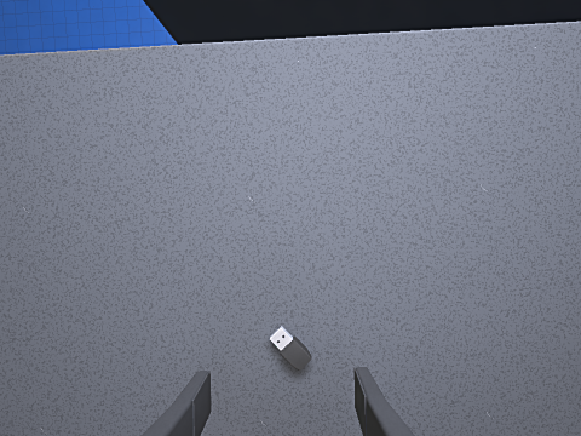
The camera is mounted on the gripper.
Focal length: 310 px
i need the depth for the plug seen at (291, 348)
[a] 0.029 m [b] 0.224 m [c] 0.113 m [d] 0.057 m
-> [b]
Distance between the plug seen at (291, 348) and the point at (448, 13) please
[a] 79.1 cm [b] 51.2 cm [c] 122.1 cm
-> [a]
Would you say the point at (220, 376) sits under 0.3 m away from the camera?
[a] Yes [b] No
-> [a]
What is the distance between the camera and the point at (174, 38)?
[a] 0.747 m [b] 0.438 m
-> [a]
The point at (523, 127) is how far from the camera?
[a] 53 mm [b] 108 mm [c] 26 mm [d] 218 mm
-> [d]
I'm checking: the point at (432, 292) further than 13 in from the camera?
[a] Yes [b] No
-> [b]
